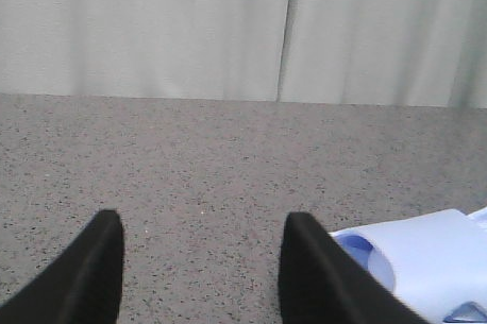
The image puts the slippers located at x=451, y=284 at a depth of 296 millimetres.
Before approaching the slippers located at x=451, y=284, the arm must first move 139 millimetres right and 130 millimetres down.
